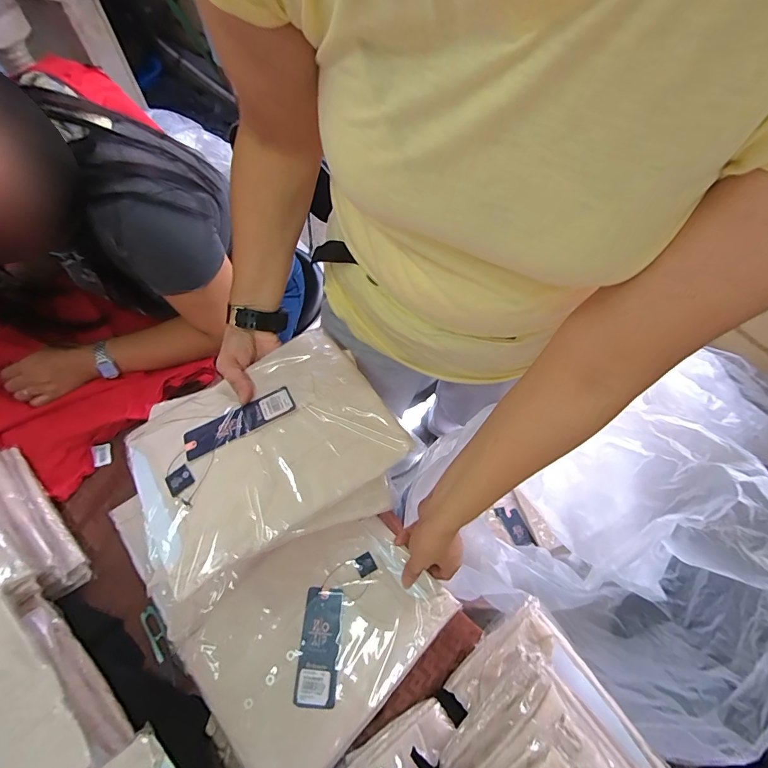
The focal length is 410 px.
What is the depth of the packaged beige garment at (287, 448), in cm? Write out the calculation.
Edge pixels: (148, 555), (405, 430)
True size: about 30.5 cm
Size in pixels = sqrt((405 - 148)^2 + (555 - 430)^2) = 286 px
Depth = focal length * true size / size in pixels = 410 * 30.5 / 286 = 43.7 cm
